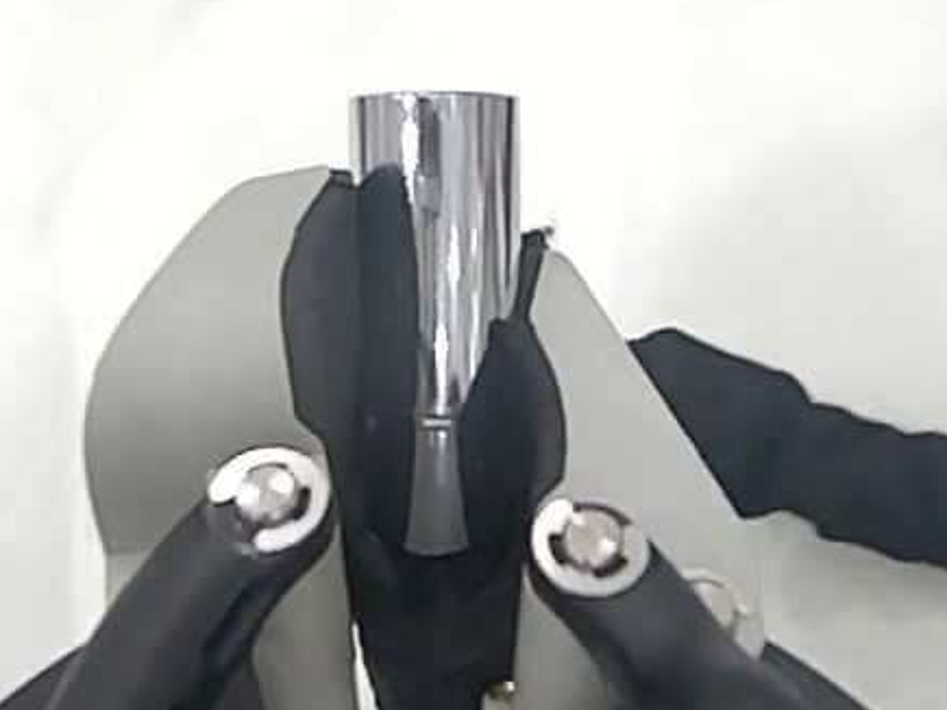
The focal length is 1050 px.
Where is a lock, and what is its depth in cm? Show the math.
Location: (438, 292)
Edge pixels: (432, 90), (450, 551)
Span in the image = sqrt((450 - 432)^2 + (551 - 90)^2) = 461 px
Real span: about 5.1 cm
Distance = focal length * real span / span in the image = 1050 * 5.1 / 461 = 11.6 cm
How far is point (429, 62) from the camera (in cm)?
33.5
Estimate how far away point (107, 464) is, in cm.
9.3
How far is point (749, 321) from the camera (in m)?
0.277
